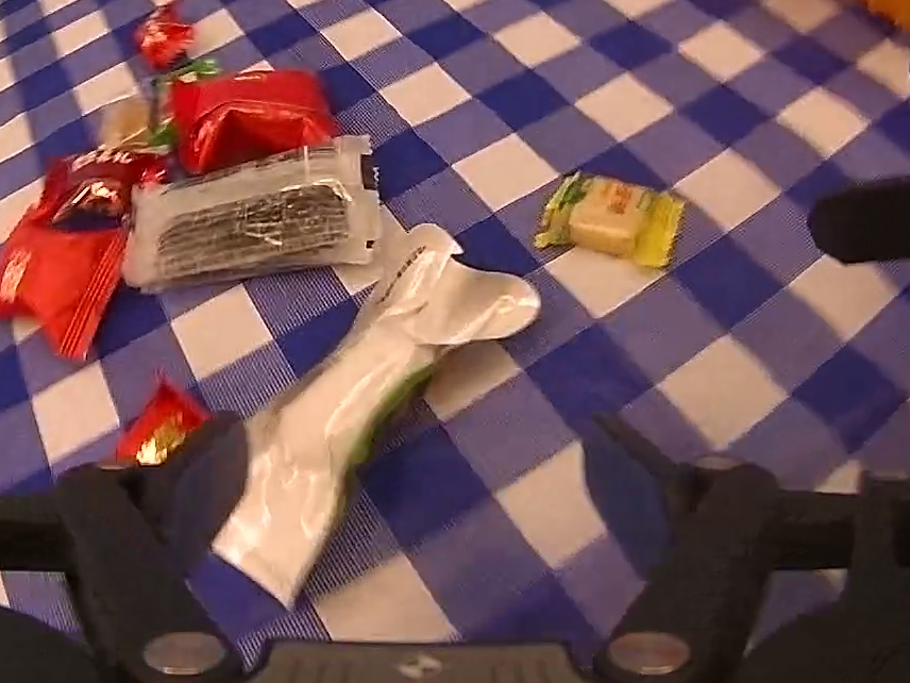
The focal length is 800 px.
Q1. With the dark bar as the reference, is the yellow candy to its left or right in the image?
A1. Right

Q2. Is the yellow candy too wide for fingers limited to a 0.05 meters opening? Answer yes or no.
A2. No

